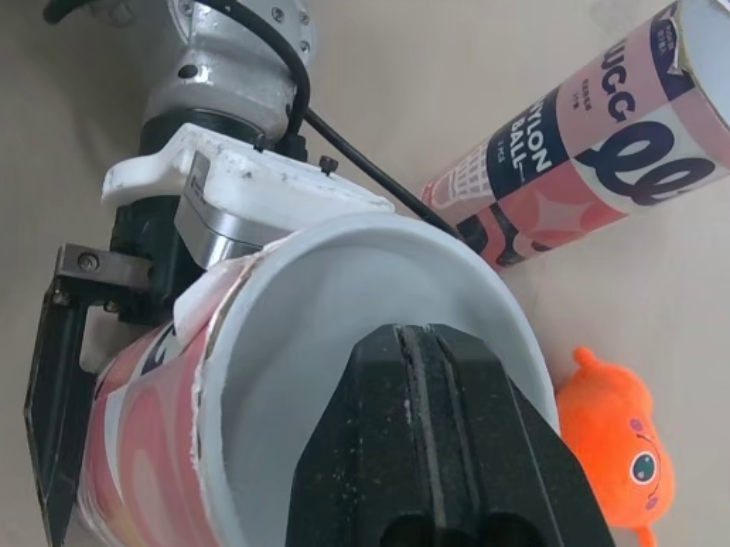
Query: How far does the surface at <149, 184> lie from the point of view of this shot?
1) 0.35m 2) 0.09m 3) 0.04m 4) 0.17m
Result: 4) 0.17m
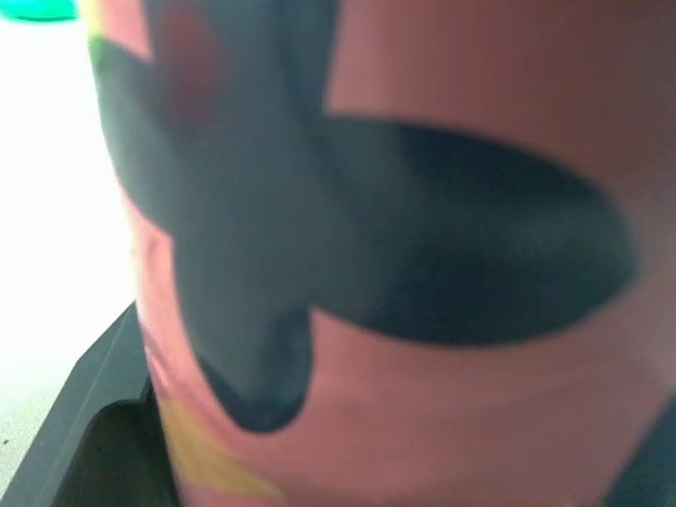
Query: How far does the surface at <121, 420> lie from the point of view of this shot?
1) 0.06m 2) 0.01m 3) 0.04m 4) 0.02m
Result: 1) 0.06m
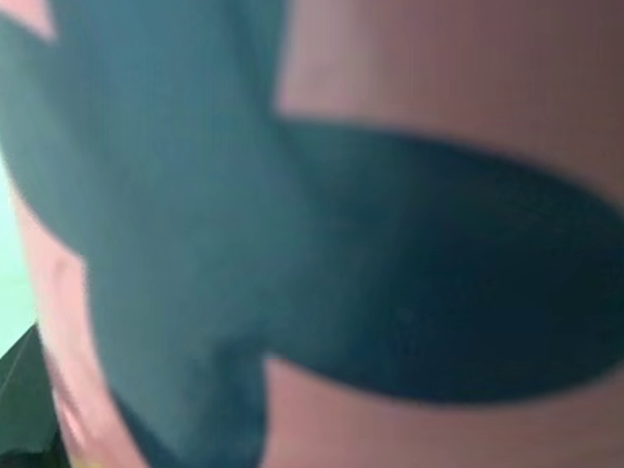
Query: How far does the surface at <176, 210> lie from the point of view of this shot?
1) 0.06m 2) 0.13m
Result: 1) 0.06m
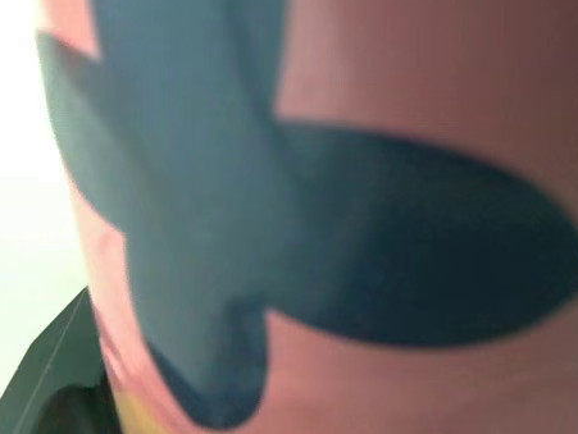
Query: How far does the surface at <511, 106> lie from the point of view of this shot?
1) 0.01m 2) 0.02m 3) 0.09m 4) 0.05m
Result: 3) 0.09m
